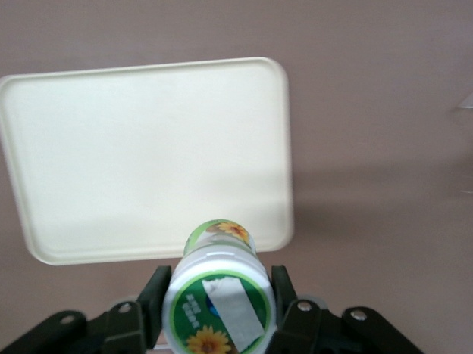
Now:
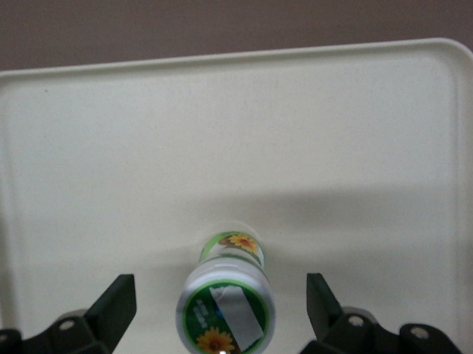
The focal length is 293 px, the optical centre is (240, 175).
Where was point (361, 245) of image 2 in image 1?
[228, 176]
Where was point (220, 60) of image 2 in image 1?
[141, 69]
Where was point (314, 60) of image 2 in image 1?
[196, 68]
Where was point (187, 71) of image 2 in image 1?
[122, 75]
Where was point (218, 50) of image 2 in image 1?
[140, 62]
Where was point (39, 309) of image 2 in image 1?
[46, 214]
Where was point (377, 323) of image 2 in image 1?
on the gripper
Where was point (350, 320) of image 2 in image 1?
on the gripper
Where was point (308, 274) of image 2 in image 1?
on the gripper
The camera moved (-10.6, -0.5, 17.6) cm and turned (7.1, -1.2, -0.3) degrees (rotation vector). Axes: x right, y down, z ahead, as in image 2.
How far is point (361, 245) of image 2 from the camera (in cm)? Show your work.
Match in image 1: (228, 176)
Lens distortion: small
With the camera's turn undone = (228, 176) rotated by (-7.1, 1.2, 0.3) degrees = (234, 212)
Parallax in x = 234 - 361 = -127 px
Pixels from centre = 234 - 240 = -6 px
Depth = (focal length · move right - pixels from centre · move ahead) / parallax = (293 · (-10.6) - (-6) · 17.6) / (-127) = (-3105.8 - (-105.6)) / (-127) = -3000.2 / (-127) = 23.6 cm
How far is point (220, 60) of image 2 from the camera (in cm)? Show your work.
Match in image 1: (141, 69)
Lens distortion: small
With the camera's turn undone = (141, 69) rotated by (-7.1, 1.2, 0.3) degrees = (152, 109)
Parallax in x = 152 - 220 = -68 px
Pixels from centre = 152 - 240 = -88 px
Depth = (focal length · move right - pixels from centre · move ahead) / parallax = (293 · (-10.6) - (-88) · 17.6) / (-68) = (-3105.8 - (-1548.8)) / (-68) = -1557 / (-68) = 22.9 cm
